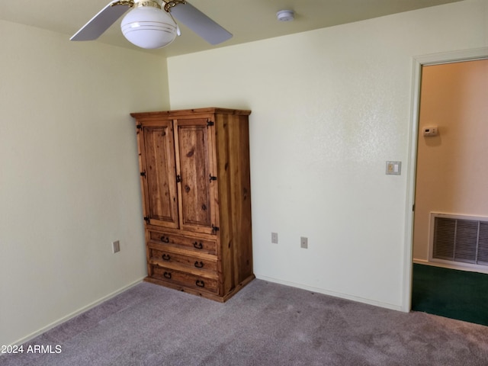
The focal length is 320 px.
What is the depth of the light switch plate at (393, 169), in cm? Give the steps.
Endpoints: (385, 168), (401, 168)
Actual size ≈ 12.2 cm
Size in pixels = 401 − 385 = 16 px
Depth = focal length × actual size / size in pixels = 320 × 12.2 / 16 = 244.0 cm
